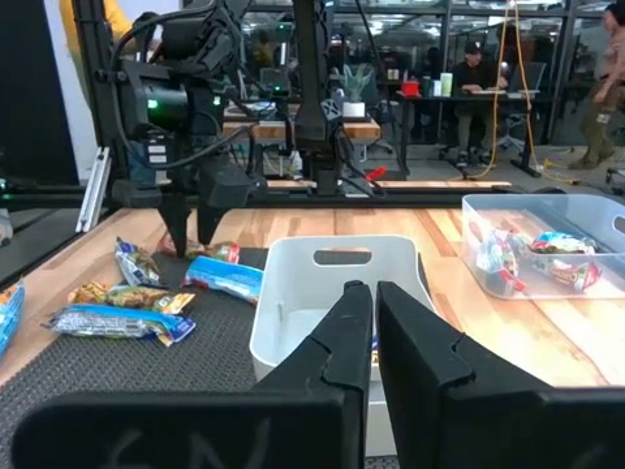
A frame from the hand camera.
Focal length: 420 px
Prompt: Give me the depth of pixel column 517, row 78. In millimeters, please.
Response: 3675 mm.

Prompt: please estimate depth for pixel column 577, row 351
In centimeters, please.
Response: I'd estimate 36.9 cm.

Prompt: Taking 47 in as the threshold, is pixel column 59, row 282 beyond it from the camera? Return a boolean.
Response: False

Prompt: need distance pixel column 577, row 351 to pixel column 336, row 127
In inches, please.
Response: Just about 19.1 in.

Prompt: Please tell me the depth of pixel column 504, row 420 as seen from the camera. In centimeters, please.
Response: Roughly 4.4 cm from the viewpoint.

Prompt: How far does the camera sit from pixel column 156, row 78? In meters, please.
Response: It's 0.445 m away.

